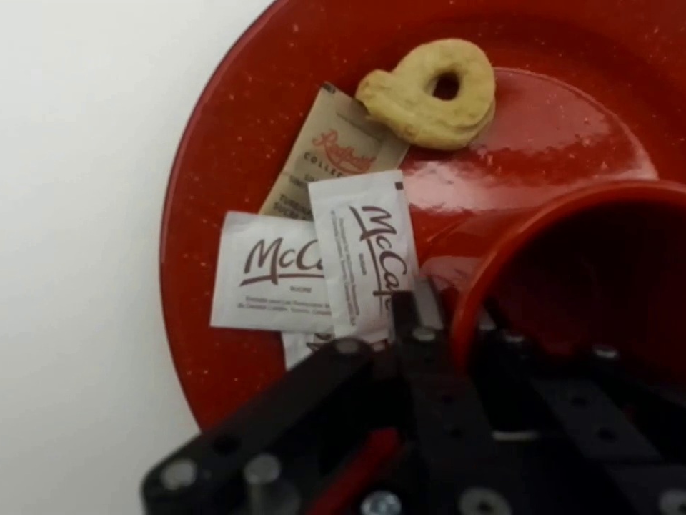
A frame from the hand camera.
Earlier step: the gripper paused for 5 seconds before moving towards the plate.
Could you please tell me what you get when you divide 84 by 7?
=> Dividing 84 by 7 gives 12.
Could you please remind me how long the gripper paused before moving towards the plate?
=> 5 seconds
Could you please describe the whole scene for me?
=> A red plate sits on a white surface, holding several paper packets and a pale, ring-shaped snack. A red cup is on the right, and the dark metal parts of a gripper reach in from the bottom of the view.
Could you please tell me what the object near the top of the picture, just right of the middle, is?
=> A ring-shaped biscuit
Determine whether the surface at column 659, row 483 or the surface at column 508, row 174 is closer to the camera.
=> The surface at column 659, row 483
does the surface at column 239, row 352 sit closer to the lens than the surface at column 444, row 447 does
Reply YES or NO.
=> NO
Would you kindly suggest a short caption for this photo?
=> Gripper reaching over a red plate
